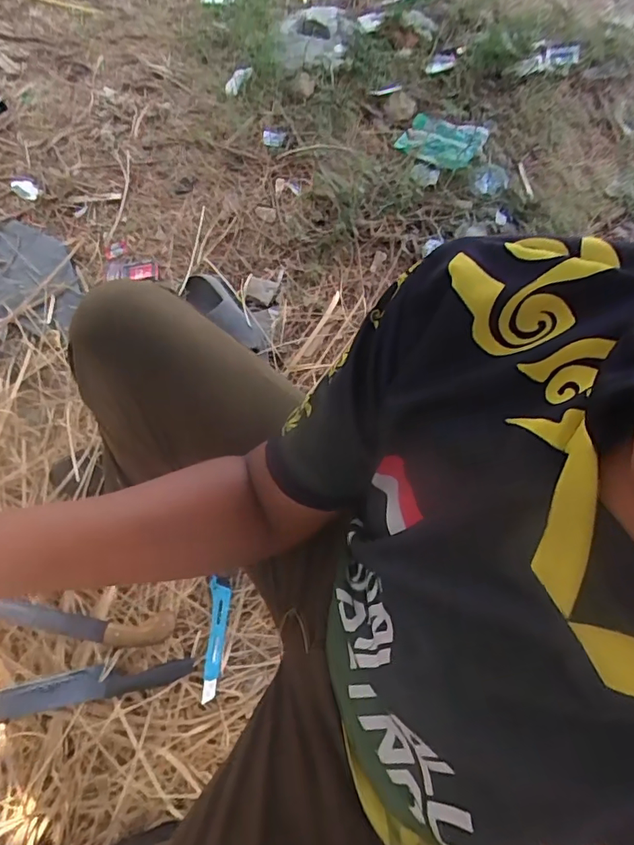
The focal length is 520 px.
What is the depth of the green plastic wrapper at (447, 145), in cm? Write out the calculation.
Edges: (400, 136), (480, 153)
Real span parallel to the image plane ~ 17.2 cm
Apparent span = sqrt((480 - 400)**2 + (153 - 136)**2) = 82 px
Distance from the camera = focal length * real span / apparent span = 520 * 17.2 / 82 = 109.1 cm
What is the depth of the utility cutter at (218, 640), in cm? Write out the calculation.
Edges: (220, 576), (212, 699)
Real span parallel to the image plane ~ 18.6 cm
Apparent span = sqrt((220 - 212)**2 + (699 - 576)**2) = 123 px
Distance from the camera = focal length * real span / apparent span = 520 * 18.6 / 123 = 78.6 cm
